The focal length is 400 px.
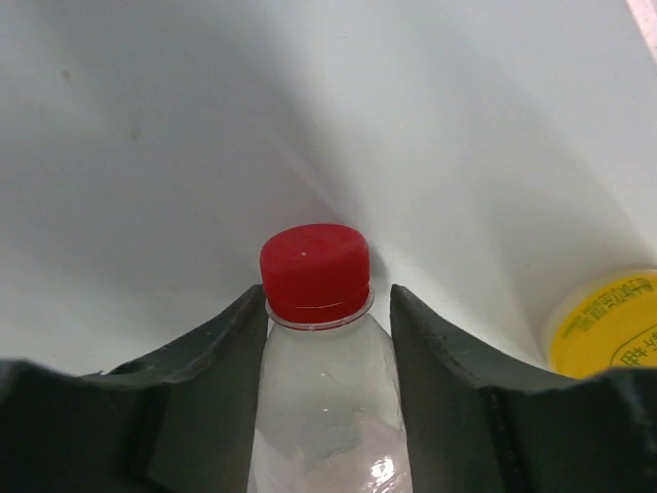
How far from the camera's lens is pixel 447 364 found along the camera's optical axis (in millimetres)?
79

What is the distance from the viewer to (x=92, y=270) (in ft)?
0.467

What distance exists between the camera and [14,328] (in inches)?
5.84

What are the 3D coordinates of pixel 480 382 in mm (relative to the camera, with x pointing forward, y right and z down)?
(64, 24, 21)

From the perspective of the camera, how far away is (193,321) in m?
0.157

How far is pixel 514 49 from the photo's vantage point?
5.03 inches

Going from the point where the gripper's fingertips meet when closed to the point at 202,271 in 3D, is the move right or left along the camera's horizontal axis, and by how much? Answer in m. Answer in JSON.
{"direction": "left", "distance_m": 0.047}

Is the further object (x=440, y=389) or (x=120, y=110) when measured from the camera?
(x=120, y=110)

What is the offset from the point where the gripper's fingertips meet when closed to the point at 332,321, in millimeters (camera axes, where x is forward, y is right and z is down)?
(-29, 1, 5)

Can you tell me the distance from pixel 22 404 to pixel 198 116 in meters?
0.106

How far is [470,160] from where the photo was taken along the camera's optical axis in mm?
142

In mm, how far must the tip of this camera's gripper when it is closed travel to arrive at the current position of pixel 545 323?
103

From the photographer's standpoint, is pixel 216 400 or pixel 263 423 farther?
pixel 263 423

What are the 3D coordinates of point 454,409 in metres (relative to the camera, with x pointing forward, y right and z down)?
(0.071, 0.021, 0.028)

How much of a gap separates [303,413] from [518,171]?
0.369 ft

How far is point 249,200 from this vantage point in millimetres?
138

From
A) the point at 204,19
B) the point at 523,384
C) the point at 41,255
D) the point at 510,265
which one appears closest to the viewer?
the point at 523,384

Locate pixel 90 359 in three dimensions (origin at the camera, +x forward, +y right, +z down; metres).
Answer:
(0.159, -0.097, 0.044)

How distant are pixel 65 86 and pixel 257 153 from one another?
58 mm

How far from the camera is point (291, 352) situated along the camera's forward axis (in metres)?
0.124

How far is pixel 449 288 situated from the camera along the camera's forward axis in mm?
165

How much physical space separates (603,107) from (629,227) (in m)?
0.055

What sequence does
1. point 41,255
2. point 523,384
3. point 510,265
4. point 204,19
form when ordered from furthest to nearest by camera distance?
point 510,265, point 41,255, point 204,19, point 523,384

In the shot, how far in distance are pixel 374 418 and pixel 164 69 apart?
0.123 m

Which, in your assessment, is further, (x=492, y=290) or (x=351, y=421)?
(x=492, y=290)

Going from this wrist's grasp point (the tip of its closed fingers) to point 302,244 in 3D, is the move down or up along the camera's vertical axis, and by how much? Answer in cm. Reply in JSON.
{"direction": "up", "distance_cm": 1.8}
